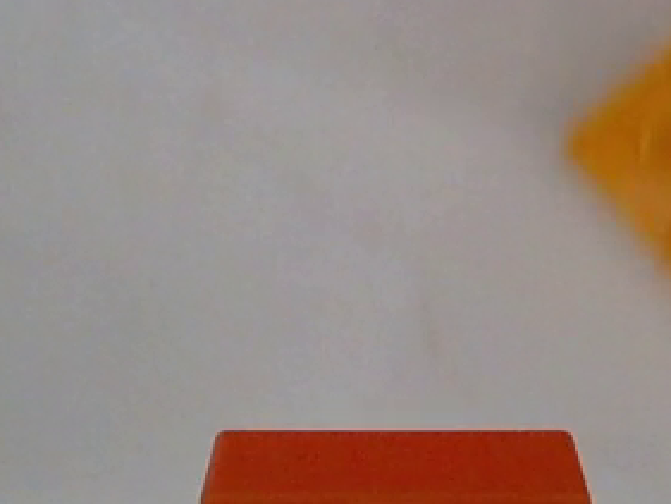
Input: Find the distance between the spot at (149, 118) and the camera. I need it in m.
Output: 0.211 meters
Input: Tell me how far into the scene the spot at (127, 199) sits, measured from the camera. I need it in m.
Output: 0.213 meters
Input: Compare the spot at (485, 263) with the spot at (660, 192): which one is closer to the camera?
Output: The spot at (660, 192)
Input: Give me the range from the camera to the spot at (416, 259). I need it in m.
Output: 0.201 meters
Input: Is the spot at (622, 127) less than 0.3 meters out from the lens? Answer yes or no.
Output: Yes
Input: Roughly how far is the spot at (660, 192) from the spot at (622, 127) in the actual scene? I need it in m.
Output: 0.014 meters
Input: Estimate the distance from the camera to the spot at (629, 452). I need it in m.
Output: 0.194 meters
